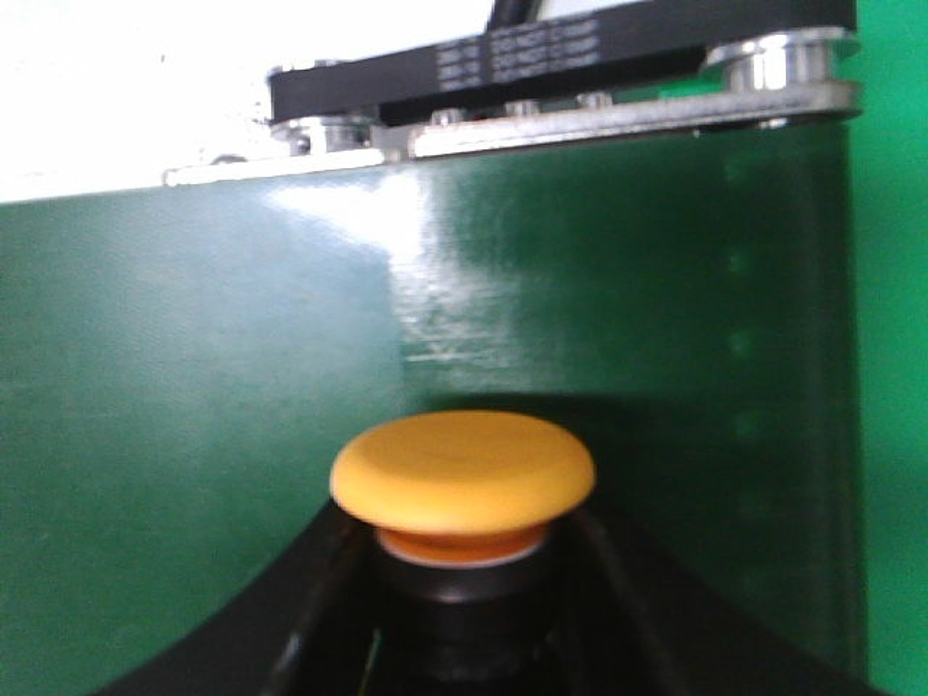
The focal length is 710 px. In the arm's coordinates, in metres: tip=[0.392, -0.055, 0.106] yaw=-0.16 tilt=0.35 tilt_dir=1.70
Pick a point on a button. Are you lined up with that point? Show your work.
Button: pixel (461, 471)
Going straight down, the gripper lands at: (477, 527)
Gap right in the image ≈ 0.001 m
Gap up in the image ≈ 0.014 m
Image right, in the arm's axes = (cos(yaw), sin(yaw)) = (cos(-0.16), sin(-0.16)) = (0.987, -0.159)
Image up, in the arm's axes = (-sin(yaw), cos(yaw)) = (0.159, 0.987)
Move = gap right × image right + gap up × image up = 0.001 × (0.987, -0.159) + 0.014 × (0.159, 0.987) = (0.003, 0.014) m
New position = tip + move = (0.392, -0.055) + (0.003, 0.014) = (0.395, -0.041) m
Length of the move = √(0.003² + 0.014²) = 0.014 m
Lined up (within 0.02 m)? 0.014 < 0.02, so yes
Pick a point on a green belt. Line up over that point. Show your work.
Green belt: pixel (174, 363)
Going straight down, the gripper lands at: (477, 527)
Gap right in the image ≈ -0.062 m
Gap up in the image ≈ 0.026 m
Image right, in the arm's axes = (cos(yaw), sin(yaw)) = (cos(-0.16), sin(-0.16)) = (0.987, -0.159)
Image up, in the arm's axes = (-sin(yaw), cos(yaw)) = (0.159, 0.987)
Move = gap right × image right + gap up × image up = -0.062 × (0.987, -0.159) + 0.026 × (0.159, 0.987) = (-0.057, 0.036) m
New position = tip + move = (0.392, -0.055) + (-0.057, 0.036) = (0.335, -0.019) m
Length of the move = √((-0.057)² + 0.036²) = 0.067 m
Already lined up (within 0.02 m)? 0.067 ≥ 0.02, so no
